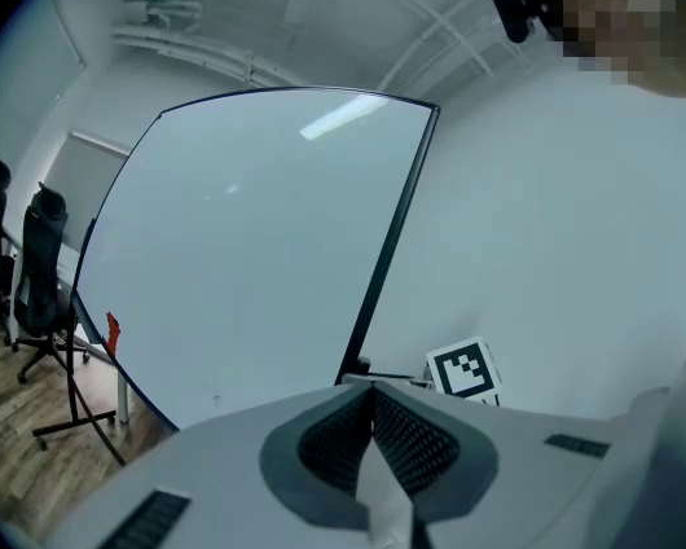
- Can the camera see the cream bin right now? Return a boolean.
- False
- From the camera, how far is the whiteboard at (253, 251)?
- 33.1 cm.
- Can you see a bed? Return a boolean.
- False
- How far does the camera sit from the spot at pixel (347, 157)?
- 33.6 cm.
